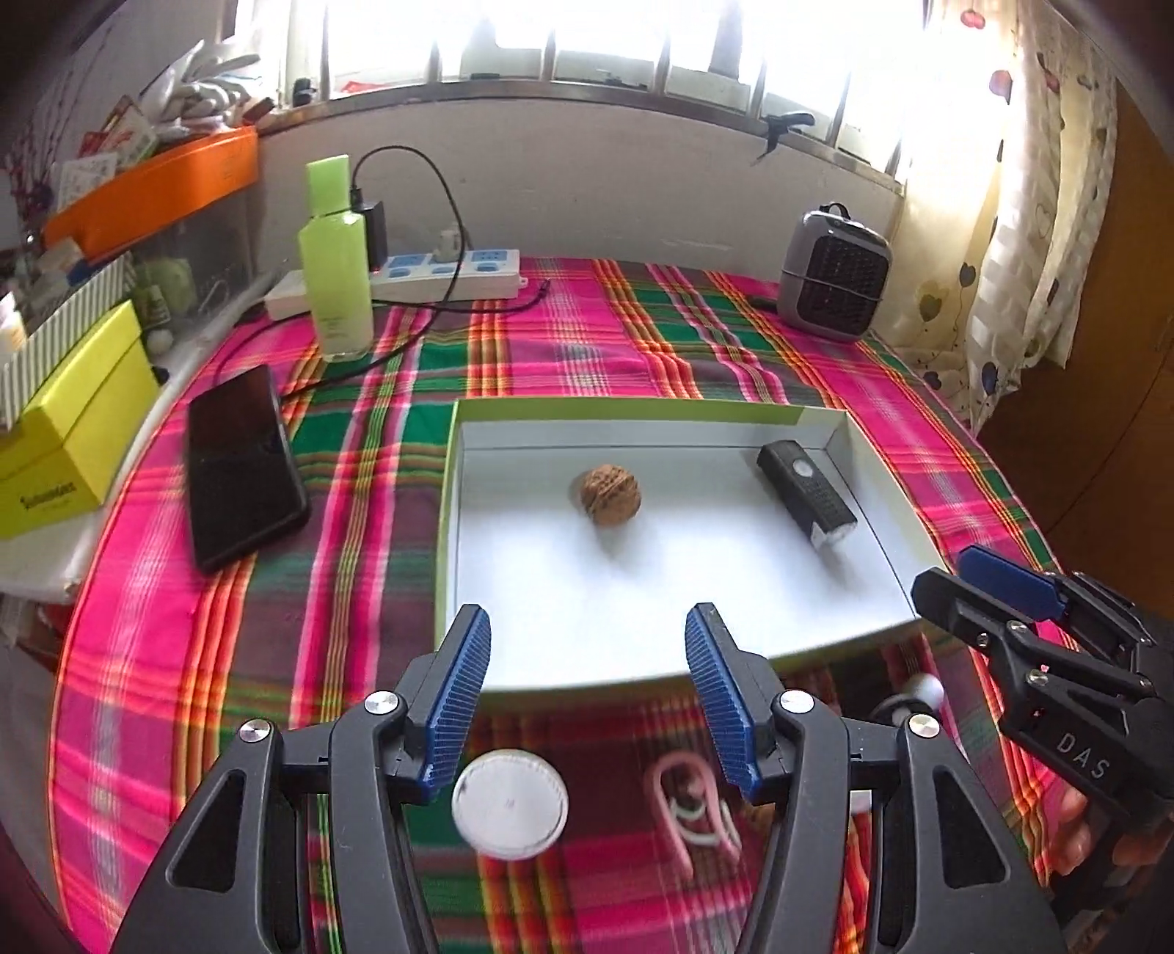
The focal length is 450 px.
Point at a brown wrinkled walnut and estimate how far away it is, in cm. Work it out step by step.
Position in the image: (609, 492)
Edges: (598, 467), (622, 522)
Apparent span = √((622 − 598)² + (522 − 467)²) = 60 px
True span ≈ 2.8 cm
Distance from the camera = focal length × true span / apparent span = 450 × 2.8 / 60 = 21.0 cm
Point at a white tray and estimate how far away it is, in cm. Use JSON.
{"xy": [585, 607], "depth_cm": 18.8}
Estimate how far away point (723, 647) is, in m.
0.093
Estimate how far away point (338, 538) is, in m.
0.197
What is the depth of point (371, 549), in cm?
19.6
